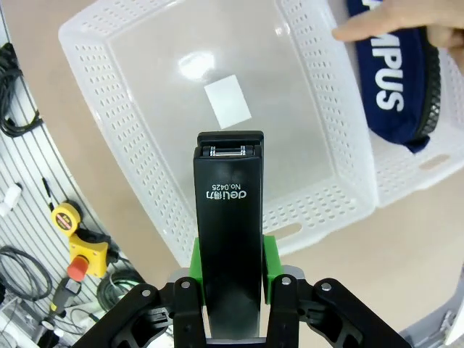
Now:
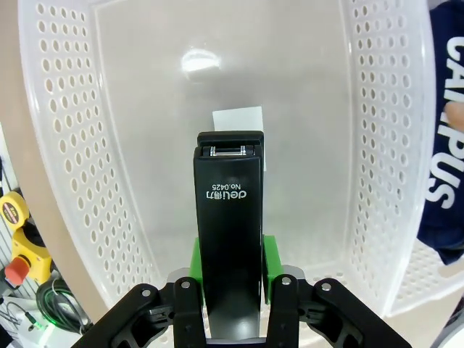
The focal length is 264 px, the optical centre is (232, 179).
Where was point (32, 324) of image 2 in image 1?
hidden
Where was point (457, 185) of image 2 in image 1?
[402, 90]
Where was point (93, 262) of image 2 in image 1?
[145, 199]
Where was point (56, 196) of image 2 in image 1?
[115, 156]
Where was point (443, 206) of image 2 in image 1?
[398, 109]
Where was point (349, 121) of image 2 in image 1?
[300, 67]
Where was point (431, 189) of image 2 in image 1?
[385, 100]
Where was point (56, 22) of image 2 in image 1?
[88, 55]
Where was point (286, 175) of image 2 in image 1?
[266, 117]
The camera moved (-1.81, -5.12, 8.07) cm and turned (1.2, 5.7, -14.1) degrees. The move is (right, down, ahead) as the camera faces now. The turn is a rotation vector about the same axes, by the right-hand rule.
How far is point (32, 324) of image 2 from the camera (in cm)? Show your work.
Match in image 1: hidden, so can't triangulate
Estimated depth ≈ 39.8 cm
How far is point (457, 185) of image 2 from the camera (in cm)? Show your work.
Match in image 1: (402, 90)
Lens distortion: too large to triangulate
Estimated depth ≈ 16.5 cm
